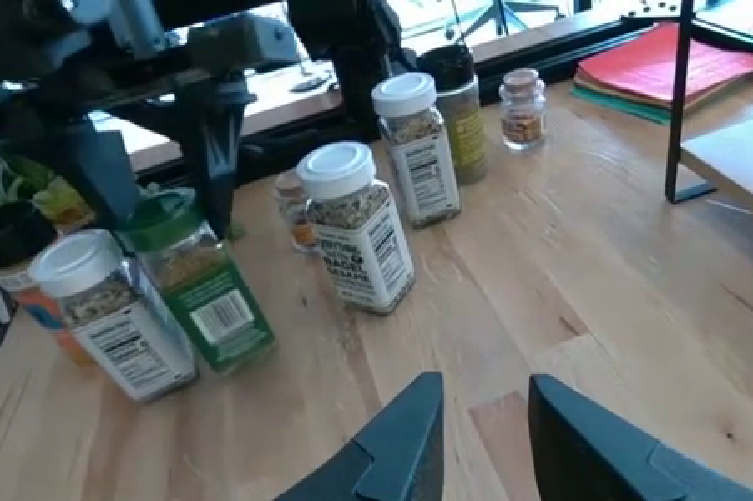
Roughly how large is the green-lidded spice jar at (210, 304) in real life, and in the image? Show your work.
Actual span ≈ 10.7 cm
Edges: (147, 199), (245, 363)
Span in pixels = √((245 - 147)² + (363 - 199)²) = 191 px
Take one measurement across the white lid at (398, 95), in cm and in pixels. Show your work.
Actual span ≈ 4.4 cm
Edges: (372, 101), (435, 88)
Span in pixels = √((435 - 372)² + (101 - 88)²) = 64 px
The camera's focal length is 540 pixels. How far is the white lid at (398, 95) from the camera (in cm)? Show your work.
Depth = focal length · actual span / span in pixels = 540 · 4.4 / 64 = 37.1 cm
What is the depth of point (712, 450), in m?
0.257
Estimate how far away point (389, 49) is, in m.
0.530
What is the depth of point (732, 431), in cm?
26.2
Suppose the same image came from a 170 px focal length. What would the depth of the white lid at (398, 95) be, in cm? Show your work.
Depth = focal length · actual span / span in pixels = 170 · 4.4 / 64 = 11.7 cm
